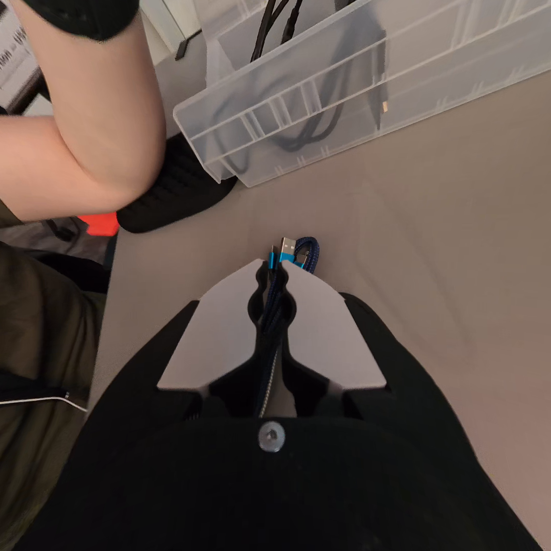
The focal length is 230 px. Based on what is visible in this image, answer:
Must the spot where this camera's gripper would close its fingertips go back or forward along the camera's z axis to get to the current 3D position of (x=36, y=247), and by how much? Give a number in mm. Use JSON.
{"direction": "forward", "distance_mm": 1703}

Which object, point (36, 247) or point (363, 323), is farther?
point (36, 247)

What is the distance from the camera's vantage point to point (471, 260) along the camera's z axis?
15.1 cm

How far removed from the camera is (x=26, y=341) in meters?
0.26

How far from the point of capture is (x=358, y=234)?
0.19m

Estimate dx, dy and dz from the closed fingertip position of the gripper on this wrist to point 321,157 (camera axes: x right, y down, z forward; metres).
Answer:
(0.045, -0.106, 0.075)

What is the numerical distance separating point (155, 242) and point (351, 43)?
25.9 centimetres

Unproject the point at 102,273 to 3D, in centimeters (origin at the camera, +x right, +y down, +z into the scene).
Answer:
(-40.1, -0.5, 53.5)

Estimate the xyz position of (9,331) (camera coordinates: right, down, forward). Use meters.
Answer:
(-0.286, 0.060, 0.249)

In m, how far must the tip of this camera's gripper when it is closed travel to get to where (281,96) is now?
0.12

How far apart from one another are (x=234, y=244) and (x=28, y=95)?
72.1 centimetres

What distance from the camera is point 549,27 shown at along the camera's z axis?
142 mm

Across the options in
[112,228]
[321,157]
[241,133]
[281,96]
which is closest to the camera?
[281,96]

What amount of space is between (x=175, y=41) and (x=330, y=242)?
8.591 feet

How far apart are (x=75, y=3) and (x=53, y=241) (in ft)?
7.85

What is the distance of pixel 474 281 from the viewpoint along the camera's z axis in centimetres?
14.7

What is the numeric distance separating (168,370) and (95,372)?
0.26 meters

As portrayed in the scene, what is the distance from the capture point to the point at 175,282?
247mm

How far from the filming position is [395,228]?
17.6 cm

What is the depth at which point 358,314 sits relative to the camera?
0.09m

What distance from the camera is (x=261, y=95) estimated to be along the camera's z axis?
15.6cm

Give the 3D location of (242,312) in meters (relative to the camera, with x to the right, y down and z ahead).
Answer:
(-0.013, 0.014, 0.090)

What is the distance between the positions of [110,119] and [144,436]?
233mm

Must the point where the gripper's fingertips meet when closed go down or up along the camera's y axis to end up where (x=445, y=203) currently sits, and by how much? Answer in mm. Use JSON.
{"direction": "up", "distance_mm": 45}

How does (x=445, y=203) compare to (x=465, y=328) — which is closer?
(x=465, y=328)

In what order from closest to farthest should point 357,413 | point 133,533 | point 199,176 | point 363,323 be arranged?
1. point 133,533
2. point 357,413
3. point 363,323
4. point 199,176

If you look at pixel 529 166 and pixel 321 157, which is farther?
pixel 321 157
